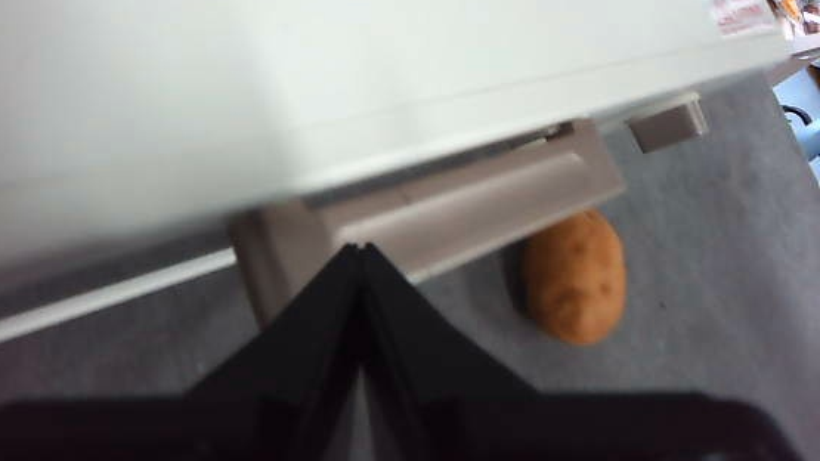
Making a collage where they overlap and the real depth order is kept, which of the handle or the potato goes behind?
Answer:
the potato
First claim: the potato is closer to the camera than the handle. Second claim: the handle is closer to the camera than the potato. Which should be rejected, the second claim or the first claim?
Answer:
the first claim
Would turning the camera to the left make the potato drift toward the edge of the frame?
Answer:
yes
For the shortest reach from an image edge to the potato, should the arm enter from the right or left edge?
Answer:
right
